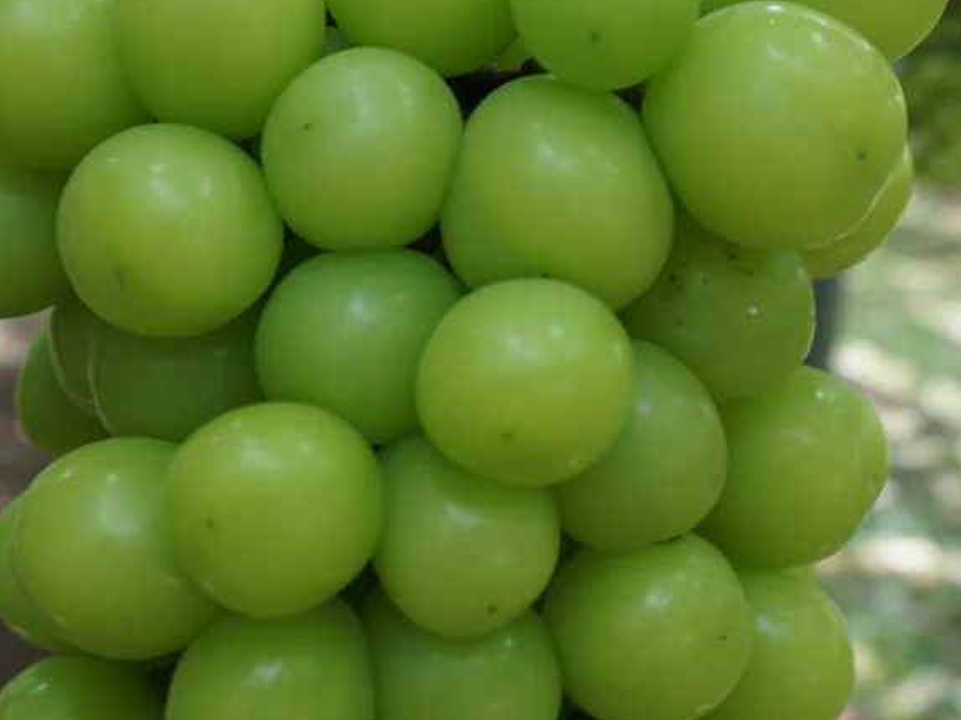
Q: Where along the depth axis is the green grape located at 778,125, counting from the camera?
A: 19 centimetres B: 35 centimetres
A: A
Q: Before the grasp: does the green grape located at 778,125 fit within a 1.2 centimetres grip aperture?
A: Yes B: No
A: B
